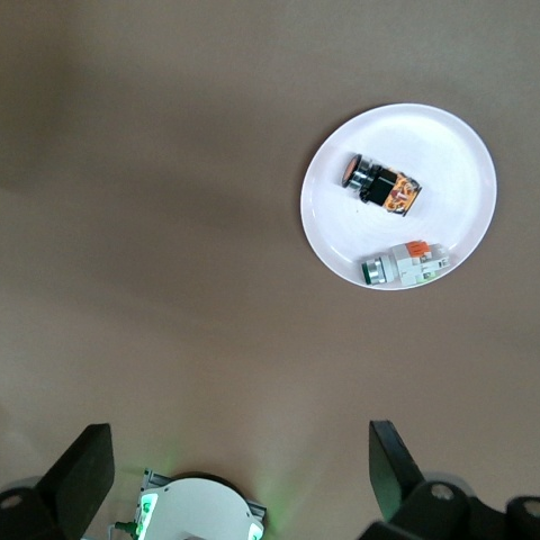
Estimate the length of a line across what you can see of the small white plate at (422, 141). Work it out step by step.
Physical span ≈ 18.4 cm
Edges: (302, 196), (495, 196)
Span in pixels = 495 − 302 = 193 px
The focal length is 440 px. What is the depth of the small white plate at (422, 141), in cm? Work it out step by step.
Distance from the camera = focal length × physical span ÷ span in pixels = 440 × 18.4 ÷ 193 = 41.9 cm
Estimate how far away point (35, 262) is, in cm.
50.8
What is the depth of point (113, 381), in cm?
57.1
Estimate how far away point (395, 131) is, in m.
0.402
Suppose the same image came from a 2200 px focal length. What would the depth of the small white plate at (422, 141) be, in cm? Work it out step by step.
Distance from the camera = focal length × physical span ÷ span in pixels = 2200 × 18.4 ÷ 193 = 209.7 cm
